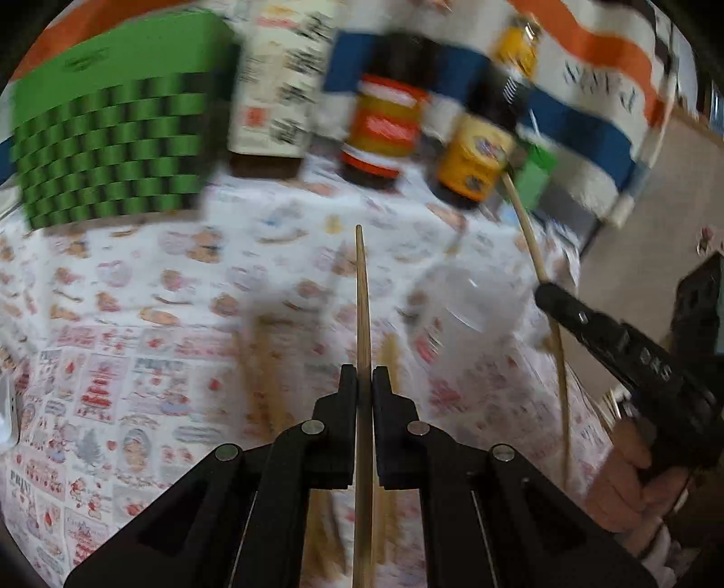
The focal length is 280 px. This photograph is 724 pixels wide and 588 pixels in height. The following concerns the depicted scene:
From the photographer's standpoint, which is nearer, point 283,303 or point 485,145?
point 485,145

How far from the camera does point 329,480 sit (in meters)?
0.067

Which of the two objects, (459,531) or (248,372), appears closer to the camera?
(459,531)

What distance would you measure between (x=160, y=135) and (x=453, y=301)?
263mm

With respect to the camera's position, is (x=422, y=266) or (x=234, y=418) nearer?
(x=234, y=418)

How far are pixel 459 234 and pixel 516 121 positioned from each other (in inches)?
5.62

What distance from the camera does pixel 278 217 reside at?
0.212 metres

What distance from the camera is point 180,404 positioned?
0.668 feet

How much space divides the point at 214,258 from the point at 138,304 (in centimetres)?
10.9

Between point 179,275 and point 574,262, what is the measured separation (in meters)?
0.554

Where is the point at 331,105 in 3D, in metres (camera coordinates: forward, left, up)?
(0.208, 0.027, 0.180)

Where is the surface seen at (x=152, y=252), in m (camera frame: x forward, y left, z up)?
(0.188, 0.180, 0.043)

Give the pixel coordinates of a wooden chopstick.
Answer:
[361, 290]

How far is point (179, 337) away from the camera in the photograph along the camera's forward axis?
0.250 metres

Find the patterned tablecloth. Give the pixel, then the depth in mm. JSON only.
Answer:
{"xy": [136, 290], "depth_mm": 207}

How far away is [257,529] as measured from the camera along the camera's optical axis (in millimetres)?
41

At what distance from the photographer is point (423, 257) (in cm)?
29.5

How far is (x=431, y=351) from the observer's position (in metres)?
0.291

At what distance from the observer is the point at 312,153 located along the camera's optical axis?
0.267 metres
